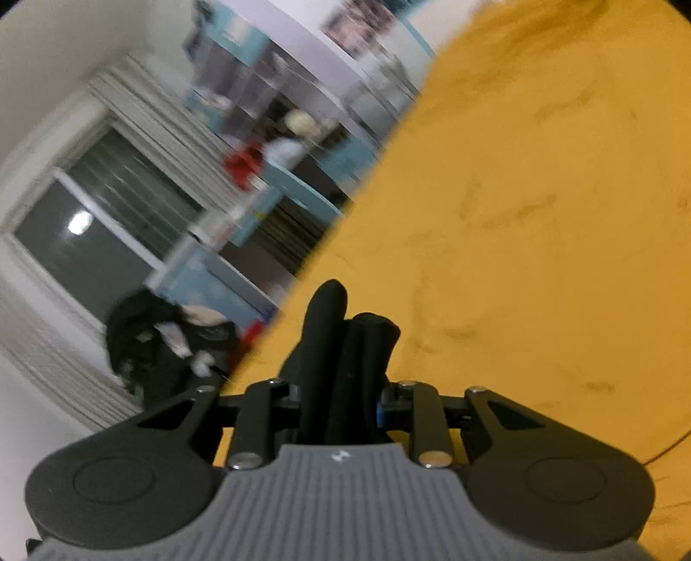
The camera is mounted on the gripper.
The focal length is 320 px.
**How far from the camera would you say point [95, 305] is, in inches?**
84.1in

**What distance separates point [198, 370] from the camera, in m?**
1.920m

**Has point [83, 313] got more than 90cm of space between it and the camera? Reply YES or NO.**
YES

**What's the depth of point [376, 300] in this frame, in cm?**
52.3cm

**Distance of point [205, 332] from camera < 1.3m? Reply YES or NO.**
NO

